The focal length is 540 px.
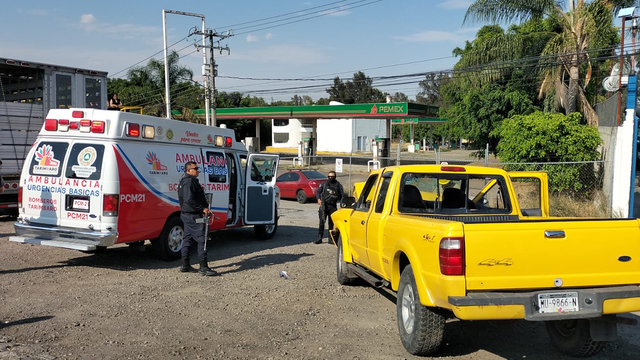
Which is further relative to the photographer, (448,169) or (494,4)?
(494,4)

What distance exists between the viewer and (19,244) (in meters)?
10.7

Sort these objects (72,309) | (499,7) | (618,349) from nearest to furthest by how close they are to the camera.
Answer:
(618,349) < (72,309) < (499,7)

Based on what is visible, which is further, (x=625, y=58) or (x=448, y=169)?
(x=625, y=58)

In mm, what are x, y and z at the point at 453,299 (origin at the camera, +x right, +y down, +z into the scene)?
(1090, 975, 4387)

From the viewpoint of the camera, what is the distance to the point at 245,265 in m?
9.35

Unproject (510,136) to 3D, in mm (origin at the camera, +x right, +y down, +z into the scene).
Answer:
(6617, -1512, 18558)

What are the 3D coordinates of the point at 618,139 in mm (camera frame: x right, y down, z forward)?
(7906, -1084, 14125)

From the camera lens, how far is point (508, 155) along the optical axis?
18579 mm

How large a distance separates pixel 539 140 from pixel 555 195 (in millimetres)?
1993

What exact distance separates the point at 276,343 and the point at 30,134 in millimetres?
10322

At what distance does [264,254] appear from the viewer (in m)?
10.4

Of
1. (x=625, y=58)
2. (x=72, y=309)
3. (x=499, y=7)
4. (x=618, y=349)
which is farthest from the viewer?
(x=499, y=7)

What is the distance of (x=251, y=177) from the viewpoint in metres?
11.6

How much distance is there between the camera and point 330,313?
668 centimetres

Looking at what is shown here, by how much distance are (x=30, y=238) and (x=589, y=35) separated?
21.8 m

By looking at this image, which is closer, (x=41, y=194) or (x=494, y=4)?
(x=41, y=194)

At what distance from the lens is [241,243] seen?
465 inches

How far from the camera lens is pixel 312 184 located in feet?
70.6

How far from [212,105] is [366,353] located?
1037 inches

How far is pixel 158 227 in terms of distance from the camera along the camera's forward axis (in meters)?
9.06

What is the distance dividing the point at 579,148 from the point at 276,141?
1837 inches

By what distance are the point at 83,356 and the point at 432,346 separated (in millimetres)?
3242
